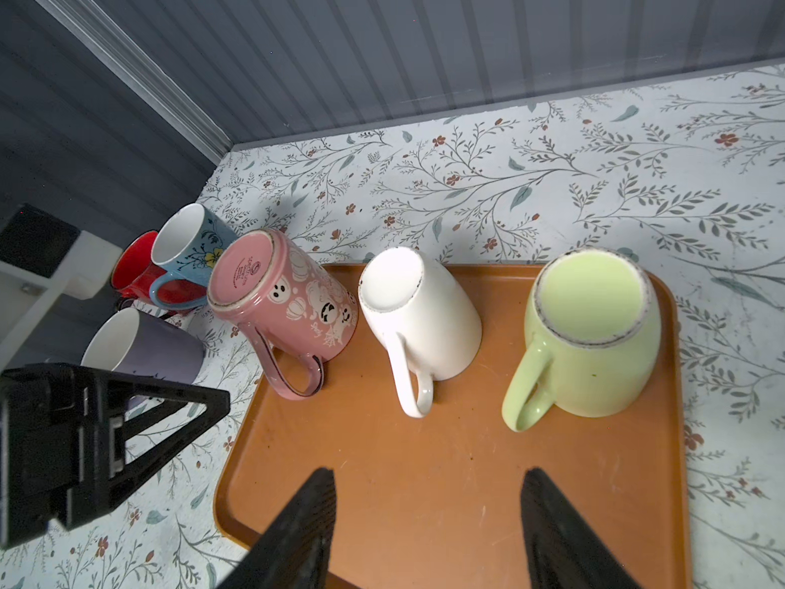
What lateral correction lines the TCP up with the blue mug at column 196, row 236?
Roughly 26.5 centimetres to the left for the blue mug at column 196, row 236.
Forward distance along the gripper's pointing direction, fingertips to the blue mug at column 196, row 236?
The blue mug at column 196, row 236 is 30.0 centimetres ahead.
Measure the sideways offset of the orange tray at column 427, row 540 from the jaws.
Best guess: 0.4 centimetres to the left.
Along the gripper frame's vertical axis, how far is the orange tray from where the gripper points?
It's 17.4 centimetres down.
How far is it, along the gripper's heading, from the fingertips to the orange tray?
8.5 centimetres from the fingertips.
